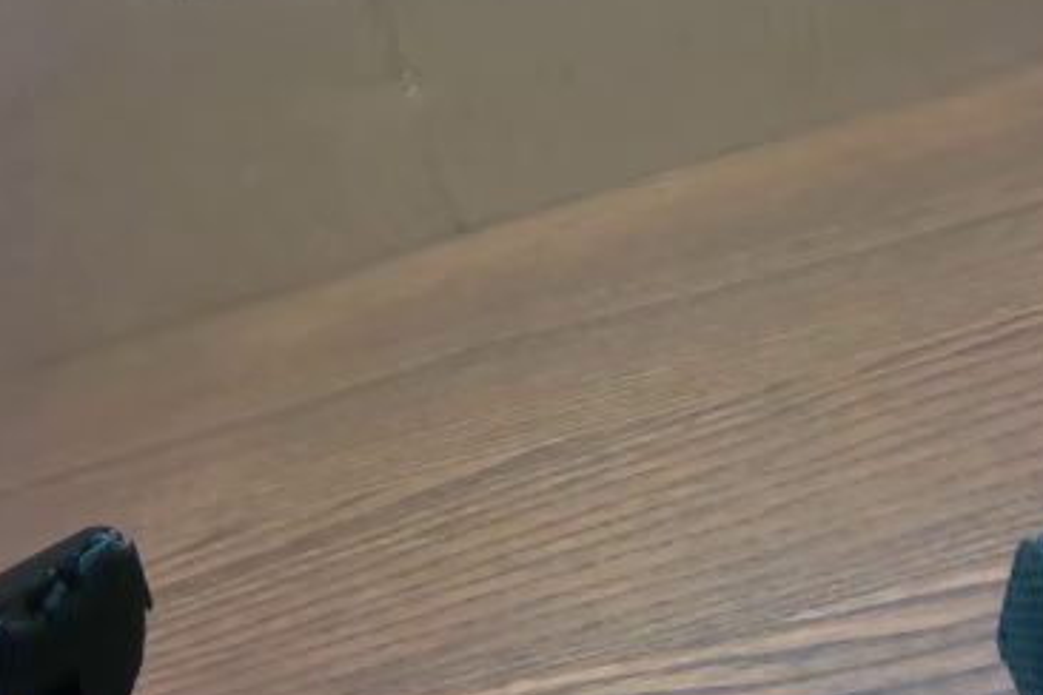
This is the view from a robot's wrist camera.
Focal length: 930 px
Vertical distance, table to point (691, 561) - 0.0 in.
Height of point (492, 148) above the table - 2.1 in.
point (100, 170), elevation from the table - 4.9 in.
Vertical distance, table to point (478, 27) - 5.3 in.
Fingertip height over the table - 7.2 in.
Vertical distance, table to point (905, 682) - 0.0 in.
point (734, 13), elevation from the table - 3.6 in.
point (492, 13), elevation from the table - 5.5 in.
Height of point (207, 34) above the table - 7.2 in.
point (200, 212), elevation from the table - 2.9 in.
